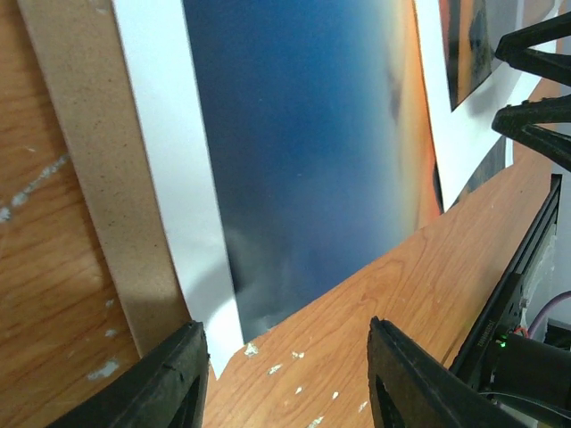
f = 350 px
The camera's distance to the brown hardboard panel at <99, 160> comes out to 77 mm.
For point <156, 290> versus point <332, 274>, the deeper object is point <332, 274>.
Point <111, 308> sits 86 mm from the camera.
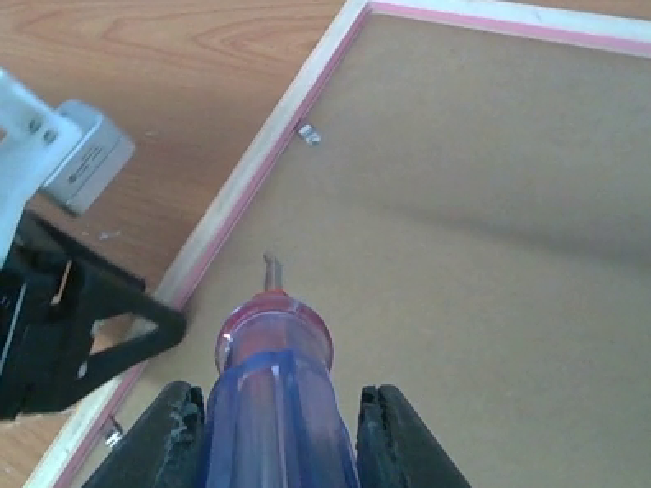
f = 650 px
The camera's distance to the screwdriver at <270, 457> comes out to 72 mm.
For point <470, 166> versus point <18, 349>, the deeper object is point <470, 166>.
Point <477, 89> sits 367 mm from the camera.
